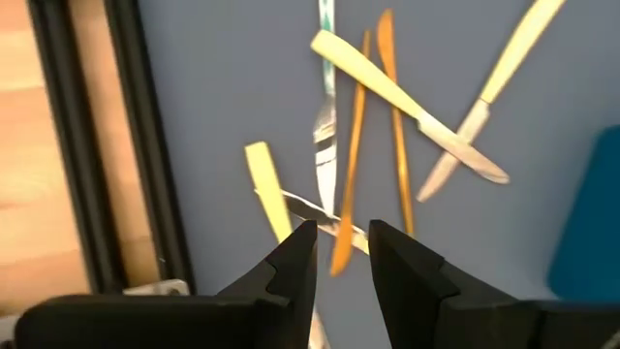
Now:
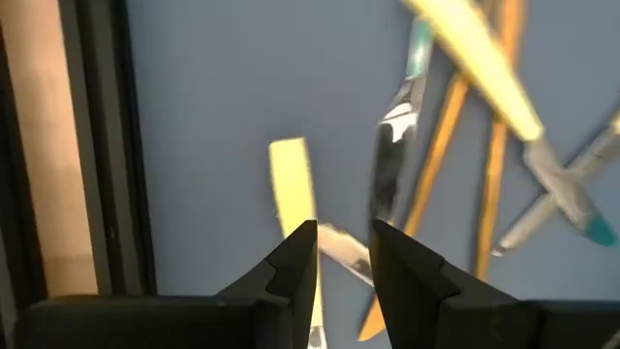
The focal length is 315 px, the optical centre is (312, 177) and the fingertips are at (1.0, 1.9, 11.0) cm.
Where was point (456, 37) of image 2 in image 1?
[350, 67]
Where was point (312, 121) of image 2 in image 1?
[269, 130]
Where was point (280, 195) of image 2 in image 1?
[256, 179]
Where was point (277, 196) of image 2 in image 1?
[253, 179]
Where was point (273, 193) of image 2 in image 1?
[251, 178]
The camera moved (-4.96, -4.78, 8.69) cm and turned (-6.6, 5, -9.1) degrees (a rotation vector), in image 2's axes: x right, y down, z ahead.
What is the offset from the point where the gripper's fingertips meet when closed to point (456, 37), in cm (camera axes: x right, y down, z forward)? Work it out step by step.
Same point in image 1: (350, 67)
Lens distortion: small
Corrected for the turn = (350, 67) rotated by (6.6, -5, 9.1) degrees = (344, 31)
Disparity in x = 344 - 456 = -112 px
Pixels from centre = 344 - 312 = 32 px
Depth = (focal length × move right - pixels from centre × move ahead) / disparity = (315 × (-4.96) - 32 × 8.69) / (-112) = (-1562.4 - 278.08) / (-112) = -1840.48 / (-112) = 16.4 cm
Right of the camera ≈ 7.6 cm
Down from the camera ≈ -7.4 cm
Offset = (right, down, depth) - fingertips = (7.6, -7.4, 16.4) - (1.0, 1.9, 11.0) = (6.6, -9.3, 5.4) cm
Is that point where the fingertips would close? no
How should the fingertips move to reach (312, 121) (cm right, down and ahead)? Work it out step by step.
Same point in image 1: (269, 130)
Lens distortion: small
Corrected for the turn = (269, 130) rotated by (6.6, -5, 9.1) degrees = (251, 82)
Disparity in x = 251 - 312 = -61 px
Pixels from centre = 251 - 312 = -61 px
Depth = (focal length × move right - pixels from centre × move ahead) / disparity = (315 × (-4.96) - (-61) × 8.69) / (-61) = (-1562.4 - (-530.09)) / (-61) = -1032.31 / (-61) = 16.9 cm
Right of the camera = (x - centre x) × depth / focal length = (312 - 312) × 16.9 / 315 = 0.0 cm
Down from the camera = (y - centre y) × depth / focal length = (121 - 177) × 16.9 / 315 = -3.0 cm
Offset = (right, down, depth) - fingertips = (0.0, -3.0, 16.9) - (1.0, 1.9, 11.0) = (-1.0, -4.9, 5.9) cm
Is that point where the fingertips would close? no
